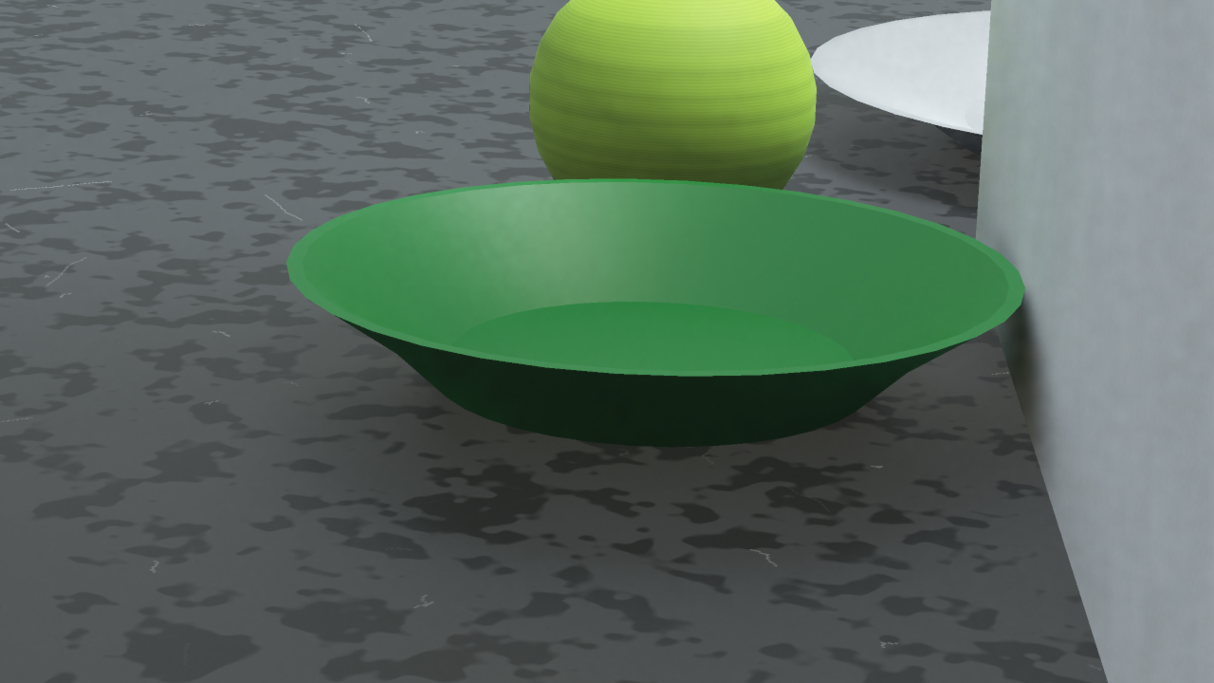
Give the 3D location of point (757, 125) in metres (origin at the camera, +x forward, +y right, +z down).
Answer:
(0.690, 0.033, -0.047)

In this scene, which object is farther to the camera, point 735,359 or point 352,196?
point 352,196

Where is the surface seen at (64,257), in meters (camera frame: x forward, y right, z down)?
(0.683, -0.118, -0.018)

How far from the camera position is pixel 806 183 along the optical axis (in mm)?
769

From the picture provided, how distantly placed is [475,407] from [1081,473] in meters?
0.124

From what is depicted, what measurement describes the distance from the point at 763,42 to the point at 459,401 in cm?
14.5

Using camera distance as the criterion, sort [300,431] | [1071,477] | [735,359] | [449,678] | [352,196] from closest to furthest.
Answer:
[449,678] → [1071,477] → [300,431] → [735,359] → [352,196]

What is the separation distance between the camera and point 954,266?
625mm

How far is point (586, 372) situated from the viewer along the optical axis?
1.771 ft

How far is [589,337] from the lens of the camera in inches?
24.53

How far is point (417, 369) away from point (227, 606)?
0.343ft

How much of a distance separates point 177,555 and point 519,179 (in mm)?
267

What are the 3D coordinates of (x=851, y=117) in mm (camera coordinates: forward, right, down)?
(842, 65, -60)

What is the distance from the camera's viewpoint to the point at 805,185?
767mm

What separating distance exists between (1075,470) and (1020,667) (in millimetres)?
53

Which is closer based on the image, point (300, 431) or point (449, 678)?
point (449, 678)

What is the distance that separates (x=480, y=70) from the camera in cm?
88.6

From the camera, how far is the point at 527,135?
0.810 metres

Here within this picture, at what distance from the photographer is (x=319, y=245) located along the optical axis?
61.6 centimetres

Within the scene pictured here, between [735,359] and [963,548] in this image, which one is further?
[735,359]

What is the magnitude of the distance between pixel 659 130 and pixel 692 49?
0.75 inches

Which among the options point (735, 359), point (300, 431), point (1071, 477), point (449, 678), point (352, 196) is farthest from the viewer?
point (352, 196)

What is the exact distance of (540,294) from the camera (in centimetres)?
64.5
